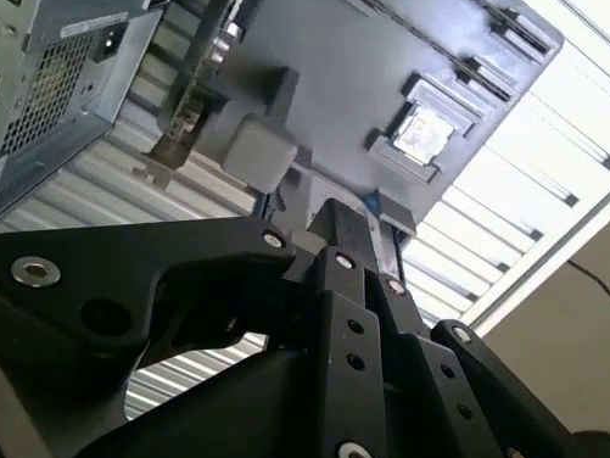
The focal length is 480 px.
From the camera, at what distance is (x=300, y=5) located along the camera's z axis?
12.34 inches

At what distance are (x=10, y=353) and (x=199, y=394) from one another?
0.087 feet

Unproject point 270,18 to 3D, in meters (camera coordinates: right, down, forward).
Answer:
(-0.022, -0.138, 0.319)

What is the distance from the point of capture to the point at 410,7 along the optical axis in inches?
12.22

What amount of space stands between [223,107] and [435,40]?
0.499 ft

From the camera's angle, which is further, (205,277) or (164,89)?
(164,89)

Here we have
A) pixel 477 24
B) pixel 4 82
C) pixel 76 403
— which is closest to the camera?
pixel 76 403

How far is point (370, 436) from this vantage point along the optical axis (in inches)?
2.62

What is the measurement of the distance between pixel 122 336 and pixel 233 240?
0.123 ft

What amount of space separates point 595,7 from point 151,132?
32.3 centimetres

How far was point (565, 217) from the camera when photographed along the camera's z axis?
0.391 m

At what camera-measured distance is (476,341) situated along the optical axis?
11.3 cm

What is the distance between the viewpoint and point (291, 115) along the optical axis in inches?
13.81

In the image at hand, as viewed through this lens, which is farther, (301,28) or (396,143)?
(396,143)

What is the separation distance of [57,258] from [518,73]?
331 mm

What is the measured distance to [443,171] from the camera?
0.363 metres

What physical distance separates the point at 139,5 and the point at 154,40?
73mm

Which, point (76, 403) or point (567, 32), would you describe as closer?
point (76, 403)

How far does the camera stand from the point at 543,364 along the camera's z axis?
1.537 meters

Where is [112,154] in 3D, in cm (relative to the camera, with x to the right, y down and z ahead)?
(-14.9, -5.8, 38.1)

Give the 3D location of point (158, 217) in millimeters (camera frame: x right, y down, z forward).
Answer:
(-122, -10, 408)

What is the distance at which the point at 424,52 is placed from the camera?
1.061ft

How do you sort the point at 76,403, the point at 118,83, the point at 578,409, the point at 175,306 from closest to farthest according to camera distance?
the point at 76,403 → the point at 175,306 → the point at 118,83 → the point at 578,409
